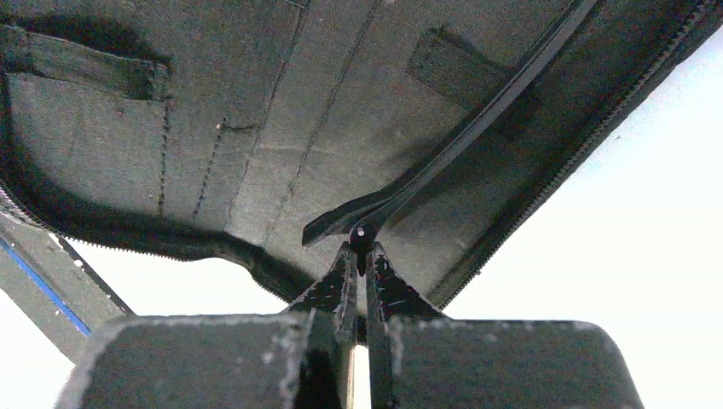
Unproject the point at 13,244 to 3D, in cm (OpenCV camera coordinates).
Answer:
(-28.1, 3.0, 29.0)

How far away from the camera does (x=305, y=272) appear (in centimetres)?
18.2

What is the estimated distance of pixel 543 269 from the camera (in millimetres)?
142

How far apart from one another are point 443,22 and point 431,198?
59mm

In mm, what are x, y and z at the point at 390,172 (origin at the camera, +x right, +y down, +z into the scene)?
(10, -13, 143)

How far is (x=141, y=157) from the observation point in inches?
5.98

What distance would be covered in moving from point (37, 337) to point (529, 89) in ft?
1.45

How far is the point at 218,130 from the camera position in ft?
0.49

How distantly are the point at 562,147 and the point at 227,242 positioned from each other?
152mm

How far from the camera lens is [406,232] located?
0.486ft

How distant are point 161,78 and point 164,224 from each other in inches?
2.79

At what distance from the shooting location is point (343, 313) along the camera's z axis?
75 mm

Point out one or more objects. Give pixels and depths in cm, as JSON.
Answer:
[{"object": "thin black strip", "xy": [477, 128], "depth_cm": 12.0}]

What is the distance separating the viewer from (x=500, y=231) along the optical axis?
13.7cm

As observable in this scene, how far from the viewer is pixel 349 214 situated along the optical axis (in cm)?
12.5

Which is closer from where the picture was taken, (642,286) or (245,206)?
(642,286)

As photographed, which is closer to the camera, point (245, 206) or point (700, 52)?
point (700, 52)

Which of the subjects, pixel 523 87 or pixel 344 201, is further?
pixel 344 201
